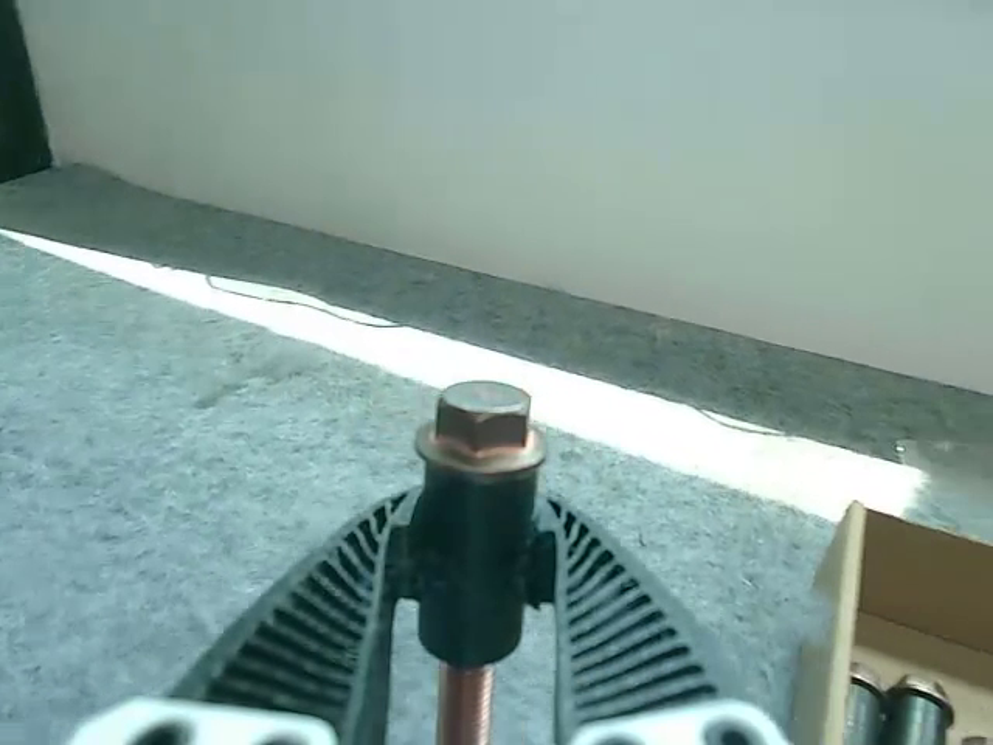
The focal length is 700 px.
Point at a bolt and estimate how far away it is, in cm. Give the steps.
Location: (484, 421)
Endpoints: (436, 415), (529, 415)
Span in pixels = 529 - 436 = 93 px
Physical span ≈ 1.4 cm
Distance from the camera = focal length * physical span / span in pixels = 700 * 1.4 / 93 = 10.5 cm
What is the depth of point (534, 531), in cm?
11.6
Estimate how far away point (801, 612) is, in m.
0.27
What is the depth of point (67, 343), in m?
0.41
